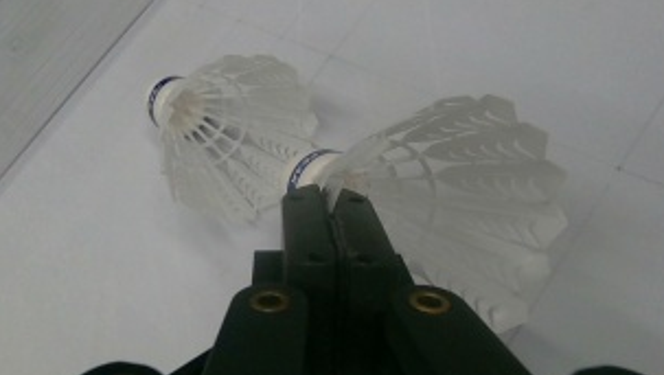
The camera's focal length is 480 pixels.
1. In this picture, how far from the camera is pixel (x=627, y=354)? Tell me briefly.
14.1 centimeters, roughly.
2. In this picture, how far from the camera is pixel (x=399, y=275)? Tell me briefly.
8.4 centimeters, roughly.
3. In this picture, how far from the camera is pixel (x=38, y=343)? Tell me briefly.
19.2 centimeters, roughly.
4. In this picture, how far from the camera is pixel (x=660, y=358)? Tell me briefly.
13.9 centimeters, roughly.
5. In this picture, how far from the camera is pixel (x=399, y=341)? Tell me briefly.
6.9 centimeters, roughly.
